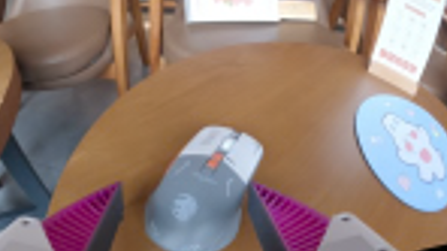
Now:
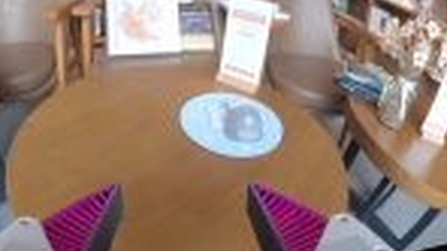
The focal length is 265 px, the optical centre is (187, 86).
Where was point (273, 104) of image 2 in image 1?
[436, 112]
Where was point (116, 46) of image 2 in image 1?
[197, 10]
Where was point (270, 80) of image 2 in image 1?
hidden
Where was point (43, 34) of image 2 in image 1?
out of view
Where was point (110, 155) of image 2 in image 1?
out of view
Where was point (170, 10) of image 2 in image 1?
out of view
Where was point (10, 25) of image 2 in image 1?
out of view
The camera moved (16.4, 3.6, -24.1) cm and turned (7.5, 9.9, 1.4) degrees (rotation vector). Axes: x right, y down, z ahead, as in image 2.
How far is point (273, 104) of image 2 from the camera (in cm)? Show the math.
In image 1: (436, 112)
Lens distortion: too large to triangulate
Estimated depth: about 58.0 cm
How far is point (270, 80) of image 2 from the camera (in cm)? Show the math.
In image 1: hidden, so can't triangulate
Estimated depth: about 100.5 cm
